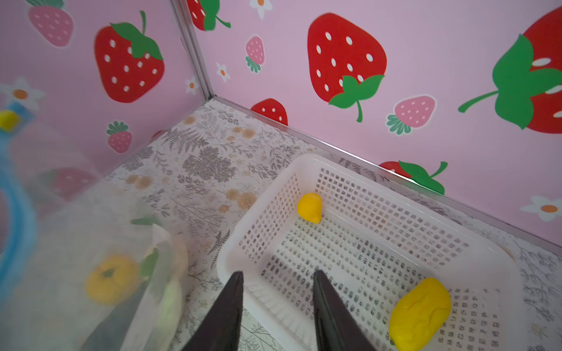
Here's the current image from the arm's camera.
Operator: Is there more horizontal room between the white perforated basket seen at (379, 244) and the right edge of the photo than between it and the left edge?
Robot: no
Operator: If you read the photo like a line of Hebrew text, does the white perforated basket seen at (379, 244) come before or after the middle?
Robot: before
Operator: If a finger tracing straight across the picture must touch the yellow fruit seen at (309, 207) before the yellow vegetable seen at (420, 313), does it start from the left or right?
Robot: left
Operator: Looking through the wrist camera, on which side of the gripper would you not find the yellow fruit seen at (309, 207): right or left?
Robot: left
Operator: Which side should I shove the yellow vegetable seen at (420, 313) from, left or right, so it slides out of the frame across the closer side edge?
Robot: left
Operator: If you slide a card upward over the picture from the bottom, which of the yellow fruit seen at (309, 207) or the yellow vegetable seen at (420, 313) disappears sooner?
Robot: the yellow vegetable
